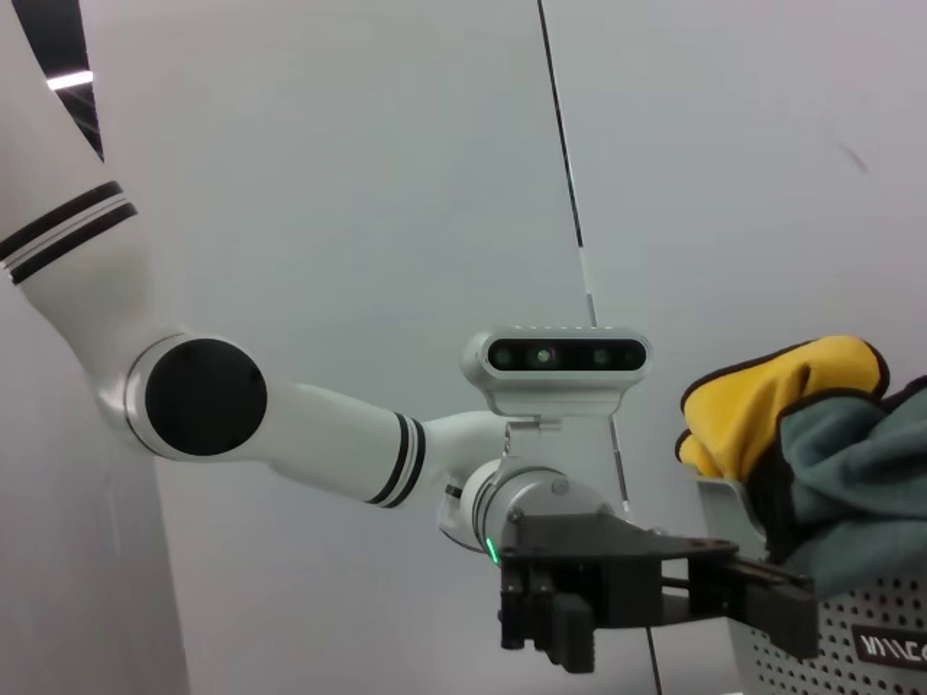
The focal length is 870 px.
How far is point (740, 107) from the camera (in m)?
0.734
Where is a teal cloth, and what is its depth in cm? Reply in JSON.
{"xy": [855, 452], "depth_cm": 45.4}
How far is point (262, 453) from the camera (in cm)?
46.5
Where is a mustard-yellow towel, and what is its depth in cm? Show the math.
Position in the image: (732, 406)
Edges: (678, 456), (865, 342)
Span in pixels = √((865 − 678)² + (456 − 342)²) = 219 px
Physical span ≈ 14.8 cm
Depth = focal length × physical span / span in pixels = 870 × 14.8 / 219 = 58.8 cm
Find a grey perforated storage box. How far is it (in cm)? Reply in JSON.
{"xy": [874, 633], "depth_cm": 48.7}
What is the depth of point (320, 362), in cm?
77.0
